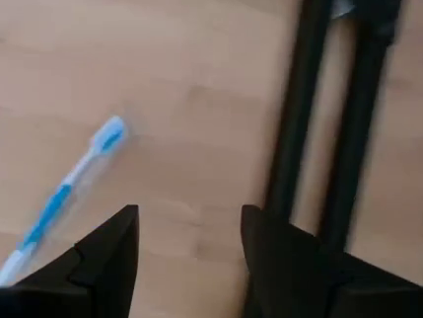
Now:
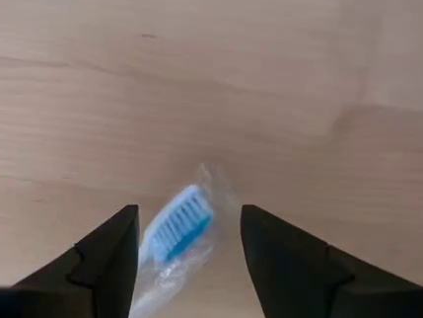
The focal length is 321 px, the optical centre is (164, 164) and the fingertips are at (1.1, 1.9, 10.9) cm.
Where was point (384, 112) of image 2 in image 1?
[210, 89]
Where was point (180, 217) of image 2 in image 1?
[109, 131]
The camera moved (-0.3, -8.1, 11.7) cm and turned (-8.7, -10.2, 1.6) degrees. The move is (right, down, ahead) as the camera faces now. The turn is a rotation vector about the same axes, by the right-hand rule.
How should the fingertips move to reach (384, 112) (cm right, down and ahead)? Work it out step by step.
Same point in image 1: (210, 89)
Lens distortion: small
Corrected for the turn = (210, 89) rotated by (8.7, 10.2, -1.6) degrees = (272, 28)
Disparity in x = 272 - 384 = -112 px
Pixels from centre = 272 - 164 = 108 px
Depth = (focal length * move right - pixels from centre * move ahead) / disparity = (321 * (-0.3) - 108 * 11.7) / (-112) = (-96.3 - 1263.6) / (-112) = -1359.9 / (-112) = 12.1 cm
Right of the camera = (x - centre x) * depth / focal length = (384 - 164) * 12.1 / 321 = 8.3 cm
Down from the camera = (y - centre y) * depth / focal length = (112 - 164) * 12.1 / 321 = -2.0 cm
From the fingertips = (right, down, depth) - fingertips = (8.3, -2.0, 12.1) - (1.1, 1.9, 10.9) = (7.2, -3.9, 1.2) cm
Is that point where the fingertips would close? no
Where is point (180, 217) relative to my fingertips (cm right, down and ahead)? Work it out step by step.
Same point in image 1: (109, 131)
Lens distortion: small
Corrected for the turn = (109, 131) rotated by (8.7, 10.2, -1.6) degrees = (164, 82)
Disparity in y = 82 - 217 = -135 px
Pixels from centre = 82 - 164 = -82 px
Depth = (focal length * move down - pixels from centre * move ahead) / disparity = (321 * (-8.1) - (-82) * 11.7) / (-135) = (-2600.1 - (-959.4)) / (-135) = -1640.7 / (-135) = 12.2 cm
Right of the camera = (x - centre x) * depth / focal length = (180 - 164) * 12.2 / 321 = 0.6 cm
Down from the camera = (y - centre y) * depth / focal length = (217 - 164) * 12.2 / 321 = 2.0 cm
From the fingertips = (right, down, depth) - fingertips = (0.6, 2.0, 12.2) - (1.1, 1.9, 10.9) = (-0.5, 0.1, 1.3) cm
Is that point where the fingertips would close? maybe
